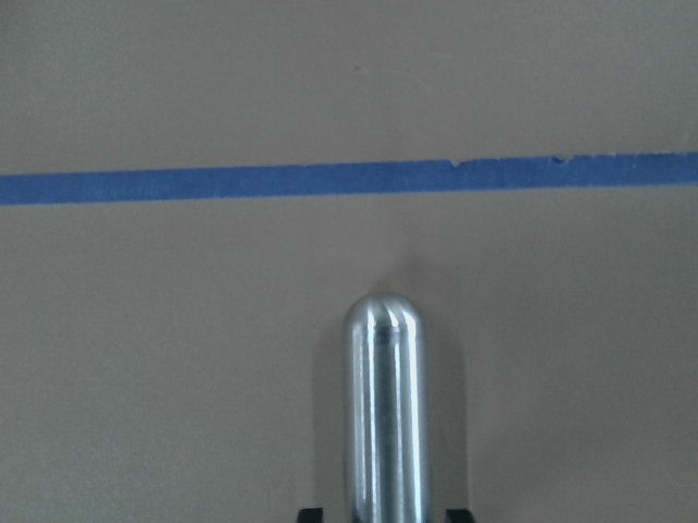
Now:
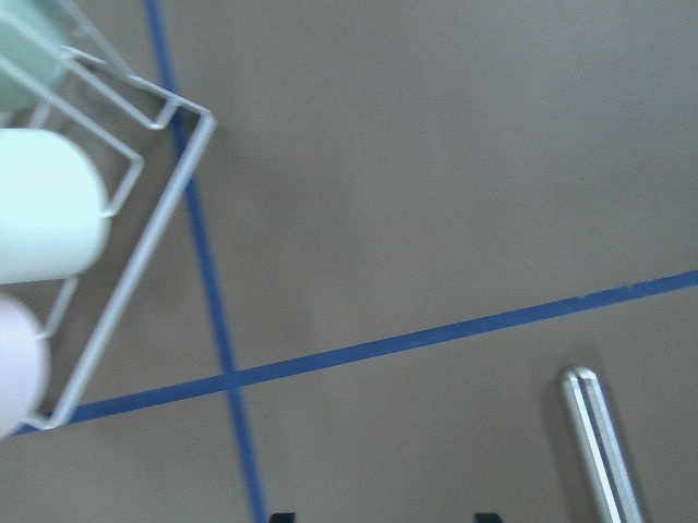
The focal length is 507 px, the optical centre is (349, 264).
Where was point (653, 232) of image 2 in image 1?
[653, 53]
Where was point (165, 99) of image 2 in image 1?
out of view
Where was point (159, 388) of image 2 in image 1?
out of view
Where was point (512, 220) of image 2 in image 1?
out of view
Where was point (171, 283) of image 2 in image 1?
out of view
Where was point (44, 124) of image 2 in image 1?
out of view
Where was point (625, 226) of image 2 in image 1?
[595, 27]
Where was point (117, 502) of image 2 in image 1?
out of view
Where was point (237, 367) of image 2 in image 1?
out of view
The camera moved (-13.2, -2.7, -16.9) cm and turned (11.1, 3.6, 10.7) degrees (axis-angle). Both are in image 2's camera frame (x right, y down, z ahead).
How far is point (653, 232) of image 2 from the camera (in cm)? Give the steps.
In image 1: (653, 53)
Lens distortion: small
With the camera's turn undone = (653, 53) rotated by (-11.1, -3.6, -10.7) degrees = (562, 121)
Disparity in y = 121 − 232 = -111 px
Pixels from centre = 121 − 264 = -143 px
Depth = (focal length × move down − pixels from centre × move ahead) ÷ disparity = (507 × (-2.7) − (-143) × (-16.9)) ÷ (-111) = (-1368.9 − 2416.7) ÷ (-111) = -3785.6 ÷ (-111) = 34.1 cm
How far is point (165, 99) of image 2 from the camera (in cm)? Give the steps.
In image 1: out of view, so can't triangulate
Depth by eye ≈ 34.7 cm
